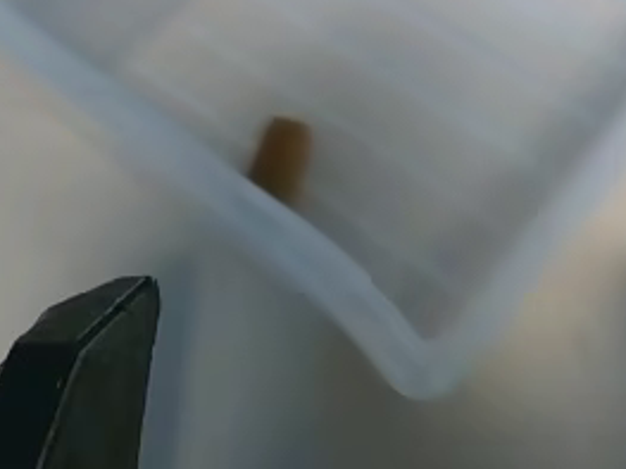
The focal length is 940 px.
<question>So how far away from us is the surface at (27, 453) in this picture (cm)? No need to be exact.</question>
<answer>About 8 centimeters</answer>
<question>Need depth of the surface at (624, 101) from the camera. Use cm. No need to be exact.</question>
<answer>About 17 centimeters</answer>
<question>If I'm looking through this camera, how far away is the surface at (579, 244) (cm)? No need to be exact.</question>
<answer>About 16 centimeters</answer>
<question>what depth is the surface at (489, 60) at
Use cm. No need to be exact.</question>
<answer>About 18 centimeters</answer>
